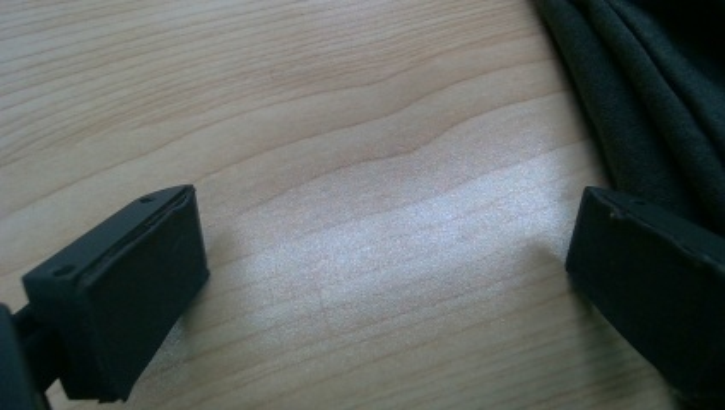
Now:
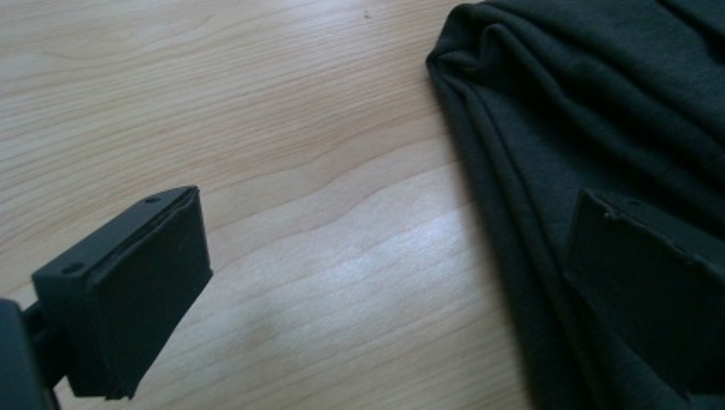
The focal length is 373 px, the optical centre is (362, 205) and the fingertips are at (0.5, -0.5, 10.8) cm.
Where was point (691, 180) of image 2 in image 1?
out of view
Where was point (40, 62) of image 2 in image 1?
out of view
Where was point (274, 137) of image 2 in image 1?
[341, 50]
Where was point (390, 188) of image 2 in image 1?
[485, 116]
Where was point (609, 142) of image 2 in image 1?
out of view
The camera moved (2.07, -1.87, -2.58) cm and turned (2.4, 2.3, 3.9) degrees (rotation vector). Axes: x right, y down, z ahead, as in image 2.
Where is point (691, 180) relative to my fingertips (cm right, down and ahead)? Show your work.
Same point in image 1: out of view, so can't triangulate
Depth: about 11.4 cm
Right of the camera = (x - centre x) * depth / focal length = (691 - 362) * 11.4 / 373 = 10.1 cm
Down from the camera = (y - centre y) * depth / focal length = (180 - 205) * 11.4 / 373 = -0.8 cm
From the fingertips = (right, down, depth) - fingertips = (10.1, -0.8, 11.4) - (0.5, -0.5, 10.8) = (9.6, -0.3, 0.6) cm
Is that point where the fingertips would close? no
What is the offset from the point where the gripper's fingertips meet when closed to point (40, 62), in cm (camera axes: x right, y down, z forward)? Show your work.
Same point in image 1: out of view, so can't triangulate
Depth: about 16.8 cm
Right of the camera: about -14.7 cm
Down from the camera: about -6.5 cm
From the fingertips = (right, down, depth) - fingertips = (-14.7, -6.5, 16.8) - (0.5, -0.5, 10.8) = (-15.2, -6.0, 6.0) cm
Is that point where the fingertips would close? no
